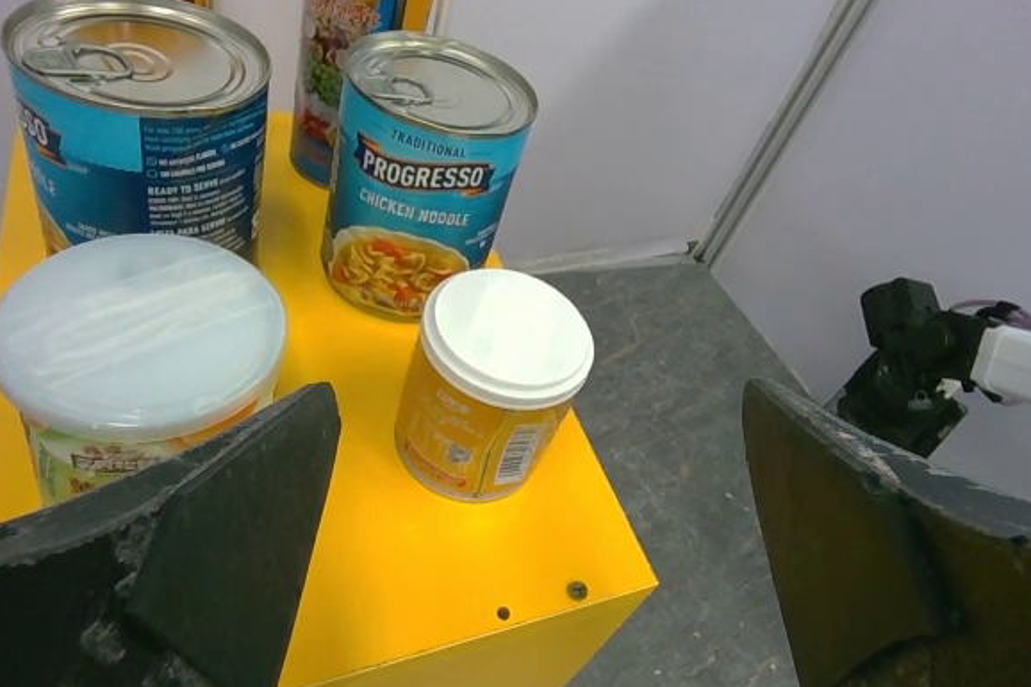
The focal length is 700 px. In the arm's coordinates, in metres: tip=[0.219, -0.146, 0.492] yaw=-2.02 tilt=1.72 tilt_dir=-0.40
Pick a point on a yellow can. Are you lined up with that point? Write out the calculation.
Yellow can: at (503, 352)
Going straight down, the gripper lands at: (417, 654)
Error right in the image ≈ 0.006 m
Error up in the image ≈ 0.076 m
Image right, in the arm's axes = (cos(yaw), sin(yaw)) = (cos(-2.02), sin(-2.02)) = (-0.434, -0.901)
Image up, in the arm's axes = (-sin(yaw), cos(yaw)) = (0.901, -0.434)
Move = error right × image right + error up × image up = 0.006 × (-0.434, -0.901) + 0.076 × (0.901, -0.434) = (0.066, -0.038) m
New position = tip + move = (0.219, -0.146) + (0.066, -0.038) = (0.285, -0.184) m
Distance to move = √(0.066² + (-0.038)²) = 0.076 m
Lined up (within 0.02 m)? 0.076 ≥ 0.02, so no
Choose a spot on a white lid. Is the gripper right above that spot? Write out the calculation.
White lid: at (134, 338)
Going straight down, the gripper lands at: (417, 654)
Error right in the image ≈ -0.101 m
Error up in the image ≈ 0.038 m
Image right, in the arm's axes = (cos(yaw), sin(yaw)) = (cos(-2.02), sin(-2.02)) = (-0.434, -0.901)
Image up, in the arm's axes = (-sin(yaw), cos(yaw)) = (0.901, -0.434)
Move = error right × image right + error up × image up = -0.101 × (-0.434, -0.901) + 0.038 × (0.901, -0.434) = (0.078, 0.075) m
New position = tip + move = (0.219, -0.146) + (0.078, 0.075) = (0.297, -0.071) m
Distance to move = √(0.078² + 0.075²) = 0.108 m
Lined up (within 0.02 m)? 0.108 ≥ 0.02, so no
